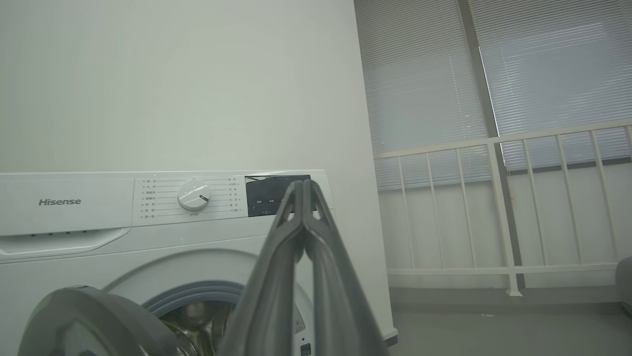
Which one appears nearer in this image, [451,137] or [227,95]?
[227,95]

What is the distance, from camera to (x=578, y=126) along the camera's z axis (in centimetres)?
146.9

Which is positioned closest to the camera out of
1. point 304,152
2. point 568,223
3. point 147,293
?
point 147,293

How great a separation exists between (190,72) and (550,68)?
2313 millimetres

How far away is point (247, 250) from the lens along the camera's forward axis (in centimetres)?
46.9

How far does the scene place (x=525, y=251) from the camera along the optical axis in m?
1.63

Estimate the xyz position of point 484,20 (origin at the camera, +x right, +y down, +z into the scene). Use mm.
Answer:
(1327, -1178, 1825)

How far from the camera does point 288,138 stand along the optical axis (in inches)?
48.01

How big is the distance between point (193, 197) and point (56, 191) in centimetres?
20.6

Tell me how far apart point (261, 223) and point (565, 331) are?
1677 mm

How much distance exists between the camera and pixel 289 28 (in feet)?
4.43

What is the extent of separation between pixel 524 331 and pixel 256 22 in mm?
2148

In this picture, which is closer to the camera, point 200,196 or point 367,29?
point 200,196

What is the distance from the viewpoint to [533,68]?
1.69m

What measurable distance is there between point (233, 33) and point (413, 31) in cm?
153.3

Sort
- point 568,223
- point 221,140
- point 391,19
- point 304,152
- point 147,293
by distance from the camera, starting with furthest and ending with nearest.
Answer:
point 391,19
point 568,223
point 304,152
point 221,140
point 147,293

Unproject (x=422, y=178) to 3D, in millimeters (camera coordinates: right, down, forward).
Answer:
(851, 53, 1908)

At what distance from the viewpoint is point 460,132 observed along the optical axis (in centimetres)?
183.8

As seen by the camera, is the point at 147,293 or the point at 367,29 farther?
the point at 367,29

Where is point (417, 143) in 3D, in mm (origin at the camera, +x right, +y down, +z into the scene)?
(827, -222, 1934)

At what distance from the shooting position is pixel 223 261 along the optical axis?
459mm

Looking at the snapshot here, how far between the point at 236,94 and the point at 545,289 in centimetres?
232.0

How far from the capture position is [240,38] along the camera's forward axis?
1.19 m
